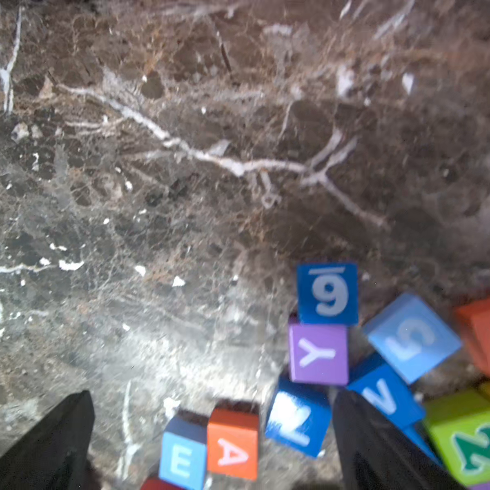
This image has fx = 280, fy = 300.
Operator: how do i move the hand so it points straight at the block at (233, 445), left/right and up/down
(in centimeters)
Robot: It needs 1.4 centimetres right and 8.3 centimetres down.
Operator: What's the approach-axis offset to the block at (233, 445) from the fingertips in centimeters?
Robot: Still 3.7 centimetres.
